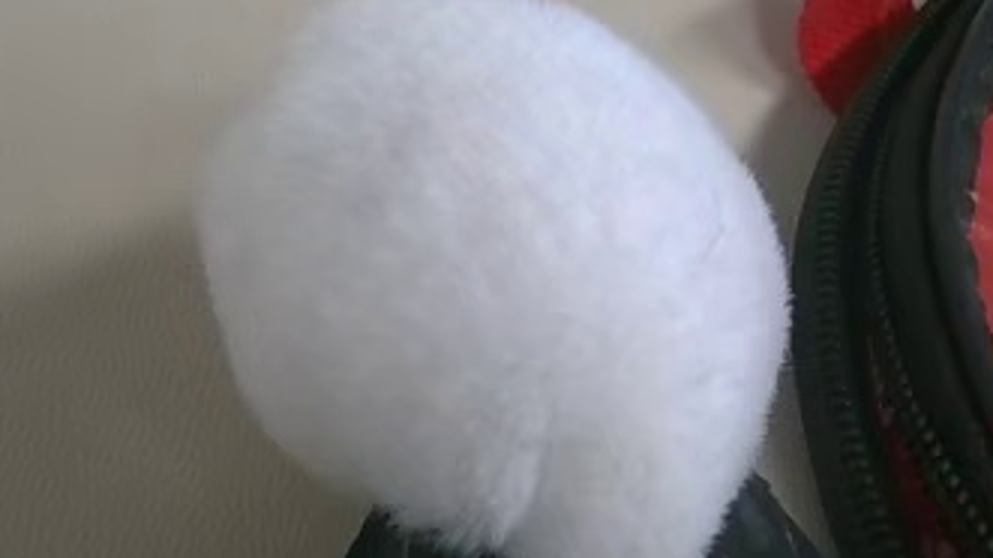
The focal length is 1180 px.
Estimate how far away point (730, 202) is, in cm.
7.5
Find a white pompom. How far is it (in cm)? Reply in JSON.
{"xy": [499, 286], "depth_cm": 6.7}
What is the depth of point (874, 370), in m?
0.118
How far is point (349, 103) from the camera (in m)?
0.073
